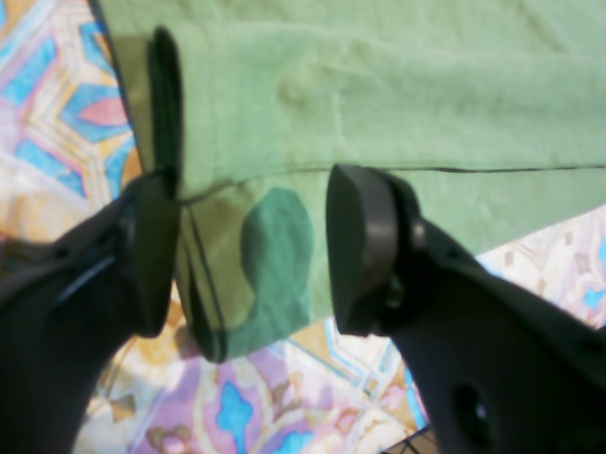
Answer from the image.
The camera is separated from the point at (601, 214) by 10 inches.
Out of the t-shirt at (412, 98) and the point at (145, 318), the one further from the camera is the t-shirt at (412, 98).
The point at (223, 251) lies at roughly 5 inches from the camera.
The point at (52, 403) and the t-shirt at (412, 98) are 6 inches apart.
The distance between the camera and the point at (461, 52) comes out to 7 inches.
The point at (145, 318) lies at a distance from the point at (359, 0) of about 6 inches.
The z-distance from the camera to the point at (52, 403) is 3 inches.
